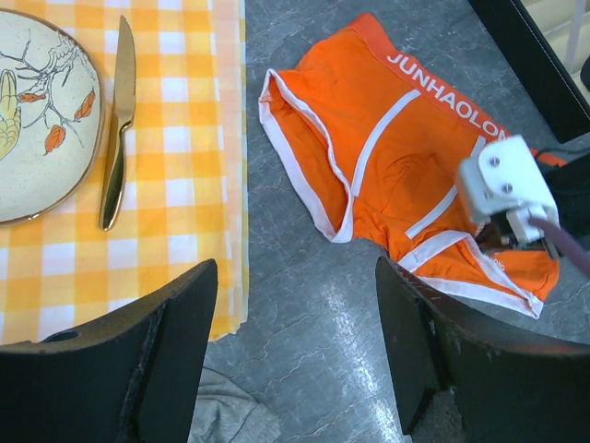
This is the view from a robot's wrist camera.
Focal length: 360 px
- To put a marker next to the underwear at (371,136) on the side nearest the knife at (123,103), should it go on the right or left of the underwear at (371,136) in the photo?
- left
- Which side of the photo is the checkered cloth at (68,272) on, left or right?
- left
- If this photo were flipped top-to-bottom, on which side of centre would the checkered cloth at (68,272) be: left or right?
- left
